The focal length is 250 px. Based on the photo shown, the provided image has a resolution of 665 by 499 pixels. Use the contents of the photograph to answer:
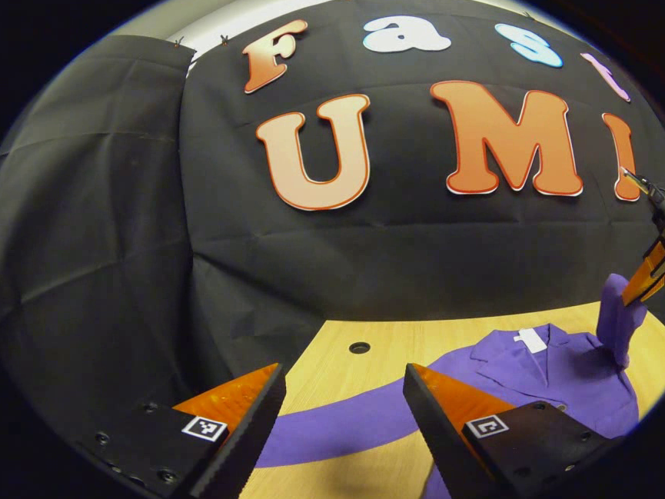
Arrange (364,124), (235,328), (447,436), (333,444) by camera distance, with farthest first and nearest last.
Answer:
1. (235,328)
2. (364,124)
3. (333,444)
4. (447,436)

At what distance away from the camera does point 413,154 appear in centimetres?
51.1

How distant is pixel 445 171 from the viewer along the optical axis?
1.643 ft

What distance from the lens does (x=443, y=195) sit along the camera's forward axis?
522 millimetres

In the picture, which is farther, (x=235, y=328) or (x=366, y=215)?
(x=235, y=328)

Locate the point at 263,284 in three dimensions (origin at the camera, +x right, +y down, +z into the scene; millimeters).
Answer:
(-227, 127, 774)

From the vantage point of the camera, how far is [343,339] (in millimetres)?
665

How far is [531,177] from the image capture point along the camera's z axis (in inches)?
16.40

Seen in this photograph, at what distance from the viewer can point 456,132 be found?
0.452 meters

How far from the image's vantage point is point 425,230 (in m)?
0.569

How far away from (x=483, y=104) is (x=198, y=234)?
93.9 cm

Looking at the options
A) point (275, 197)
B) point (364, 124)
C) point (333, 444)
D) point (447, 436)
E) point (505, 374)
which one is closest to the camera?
point (447, 436)

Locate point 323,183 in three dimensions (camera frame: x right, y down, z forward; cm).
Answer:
(-2.4, -19.0, 60.2)

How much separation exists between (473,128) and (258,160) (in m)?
0.572

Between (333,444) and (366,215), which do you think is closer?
(333,444)

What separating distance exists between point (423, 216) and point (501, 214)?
0.660 ft

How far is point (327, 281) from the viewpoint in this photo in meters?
0.723

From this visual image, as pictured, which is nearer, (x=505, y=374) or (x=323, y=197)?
(x=505, y=374)

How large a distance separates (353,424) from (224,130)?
926 millimetres

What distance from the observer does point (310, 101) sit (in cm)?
53.9

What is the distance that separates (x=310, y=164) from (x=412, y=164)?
0.836 feet

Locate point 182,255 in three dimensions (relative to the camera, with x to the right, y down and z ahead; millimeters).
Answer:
(-515, 17, 732)

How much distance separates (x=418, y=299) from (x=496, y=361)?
1.007ft
